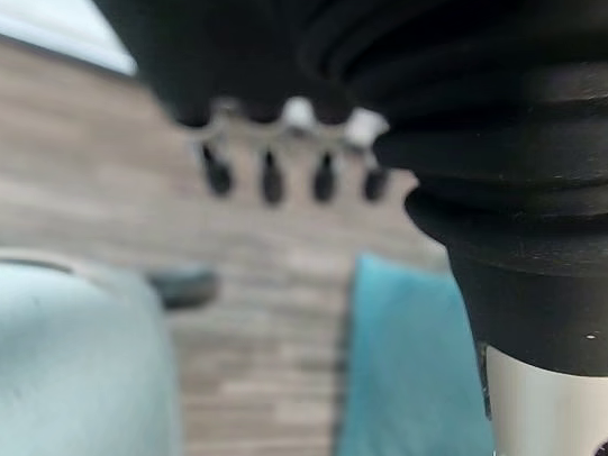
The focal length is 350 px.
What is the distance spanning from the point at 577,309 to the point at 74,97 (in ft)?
2.17

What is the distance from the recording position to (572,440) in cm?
8.6

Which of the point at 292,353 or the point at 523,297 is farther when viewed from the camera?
the point at 292,353

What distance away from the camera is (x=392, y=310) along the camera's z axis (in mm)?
628

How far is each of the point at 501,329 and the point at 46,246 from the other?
57.2 cm

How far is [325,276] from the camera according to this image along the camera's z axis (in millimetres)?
622

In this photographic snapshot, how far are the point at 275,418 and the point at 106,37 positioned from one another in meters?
0.65

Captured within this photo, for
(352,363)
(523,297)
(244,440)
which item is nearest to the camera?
(523,297)

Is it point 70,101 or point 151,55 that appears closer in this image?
point 151,55

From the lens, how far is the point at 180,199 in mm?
575

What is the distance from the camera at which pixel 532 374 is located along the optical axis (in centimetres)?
8.7

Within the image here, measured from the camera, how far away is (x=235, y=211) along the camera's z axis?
1.975ft

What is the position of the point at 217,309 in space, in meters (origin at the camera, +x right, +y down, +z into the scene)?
(-0.136, 0.128, 0.544)

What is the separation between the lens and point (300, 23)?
7.5cm

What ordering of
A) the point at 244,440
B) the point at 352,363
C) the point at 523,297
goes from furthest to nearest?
the point at 352,363 > the point at 244,440 > the point at 523,297

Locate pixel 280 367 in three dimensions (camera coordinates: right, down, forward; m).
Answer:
(-0.038, 0.227, 0.552)

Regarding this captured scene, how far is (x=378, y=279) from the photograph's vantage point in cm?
64.6

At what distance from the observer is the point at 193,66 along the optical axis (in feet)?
0.31

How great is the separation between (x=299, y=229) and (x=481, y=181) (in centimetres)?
56.4

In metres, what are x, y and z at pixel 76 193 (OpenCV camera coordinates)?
(-0.328, -0.048, 0.523)

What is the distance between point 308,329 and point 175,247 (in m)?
0.25

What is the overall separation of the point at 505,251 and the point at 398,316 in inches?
23.31

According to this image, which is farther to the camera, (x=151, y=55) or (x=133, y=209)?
(x=133, y=209)
